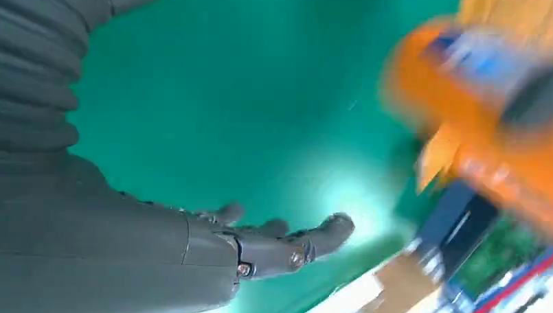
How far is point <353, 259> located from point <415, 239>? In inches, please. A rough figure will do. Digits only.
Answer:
9
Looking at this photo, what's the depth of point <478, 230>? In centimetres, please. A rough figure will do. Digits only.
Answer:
62
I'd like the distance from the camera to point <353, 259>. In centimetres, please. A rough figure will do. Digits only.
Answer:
68
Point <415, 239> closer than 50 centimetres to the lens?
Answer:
No
